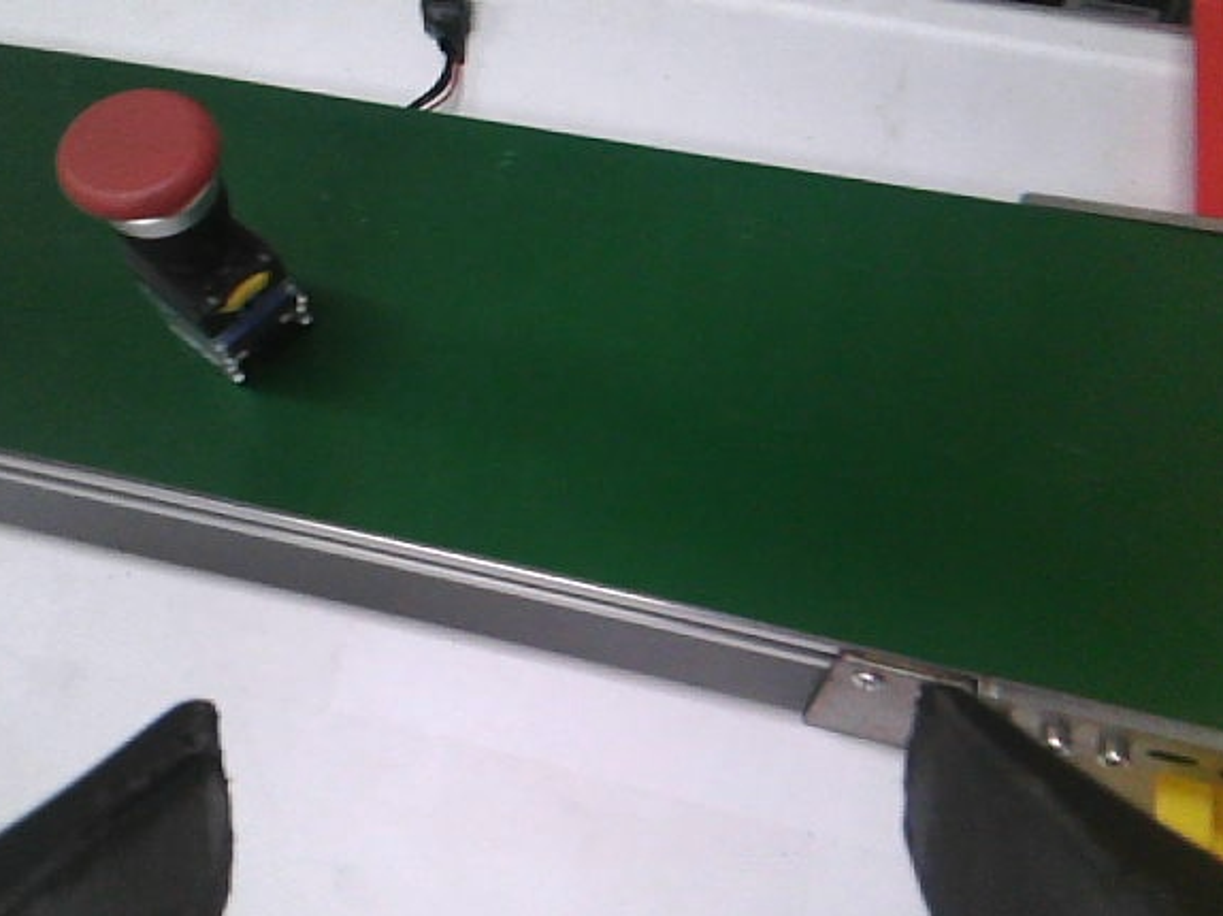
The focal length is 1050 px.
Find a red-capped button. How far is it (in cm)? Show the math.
Pixel: (139, 150)
Edges: (58, 154), (218, 154)
Span in the image = 218 − 58 = 160 px
Physical span ≈ 3.3 cm
Depth = focal length × physical span / span in the image = 1050 × 3.3 / 160 = 21.7 cm
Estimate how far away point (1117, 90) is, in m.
0.426
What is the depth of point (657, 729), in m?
0.324
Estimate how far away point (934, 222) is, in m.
0.316
